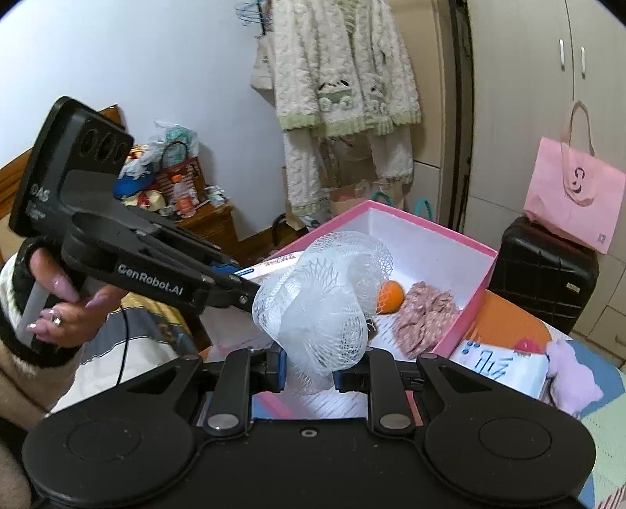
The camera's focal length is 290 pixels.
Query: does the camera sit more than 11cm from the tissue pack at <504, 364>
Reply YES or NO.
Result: YES
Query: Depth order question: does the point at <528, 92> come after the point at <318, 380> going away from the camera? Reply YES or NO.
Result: YES
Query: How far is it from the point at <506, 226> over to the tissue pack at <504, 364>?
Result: 84.0cm
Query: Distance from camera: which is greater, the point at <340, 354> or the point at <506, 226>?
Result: the point at <506, 226>
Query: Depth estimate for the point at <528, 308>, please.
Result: 70.7cm
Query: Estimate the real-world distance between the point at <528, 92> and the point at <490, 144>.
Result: 24.1cm
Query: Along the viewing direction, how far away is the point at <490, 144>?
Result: 76.1cm
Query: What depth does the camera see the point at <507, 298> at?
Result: 76.3cm
